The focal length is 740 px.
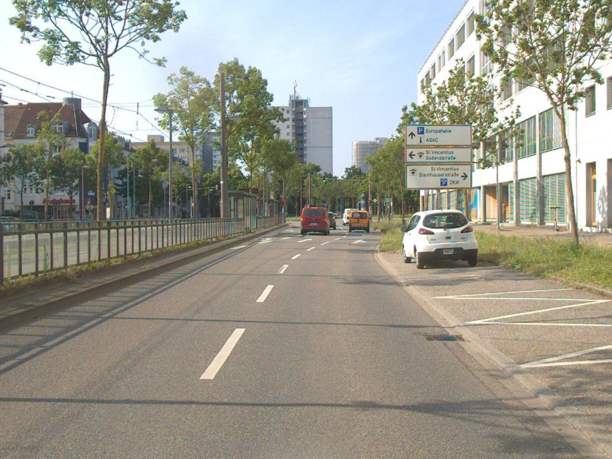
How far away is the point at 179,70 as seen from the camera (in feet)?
106

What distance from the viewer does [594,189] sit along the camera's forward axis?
3507 cm

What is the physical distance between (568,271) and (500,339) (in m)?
6.64

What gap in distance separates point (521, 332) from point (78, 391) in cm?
571

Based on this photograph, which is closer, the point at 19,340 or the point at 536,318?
the point at 19,340

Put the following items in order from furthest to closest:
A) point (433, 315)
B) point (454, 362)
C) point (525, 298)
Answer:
point (525, 298), point (433, 315), point (454, 362)

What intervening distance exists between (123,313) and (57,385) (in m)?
4.53

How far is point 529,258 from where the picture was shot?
60.0ft

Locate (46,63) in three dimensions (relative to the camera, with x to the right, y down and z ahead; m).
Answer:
(-6.23, -3.79, 17.76)

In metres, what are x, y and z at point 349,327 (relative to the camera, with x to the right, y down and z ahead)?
(0.60, 1.29, 10.19)

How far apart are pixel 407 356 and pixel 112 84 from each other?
41.3ft

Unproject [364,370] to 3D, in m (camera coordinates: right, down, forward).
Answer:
(0.60, 1.35, 7.48)

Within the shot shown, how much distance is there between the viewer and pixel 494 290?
46.0ft

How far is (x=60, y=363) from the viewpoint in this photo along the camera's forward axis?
24.7 feet

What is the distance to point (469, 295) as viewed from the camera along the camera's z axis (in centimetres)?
1369

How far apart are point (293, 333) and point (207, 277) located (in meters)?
8.00

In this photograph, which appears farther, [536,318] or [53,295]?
[53,295]

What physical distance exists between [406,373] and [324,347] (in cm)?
156

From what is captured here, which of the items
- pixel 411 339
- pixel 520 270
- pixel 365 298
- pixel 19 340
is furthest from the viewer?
pixel 520 270

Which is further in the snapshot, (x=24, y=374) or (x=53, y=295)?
(x=53, y=295)

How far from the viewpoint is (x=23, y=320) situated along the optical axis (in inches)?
402

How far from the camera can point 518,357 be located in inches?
318

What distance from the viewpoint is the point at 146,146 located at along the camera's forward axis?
70.5 metres
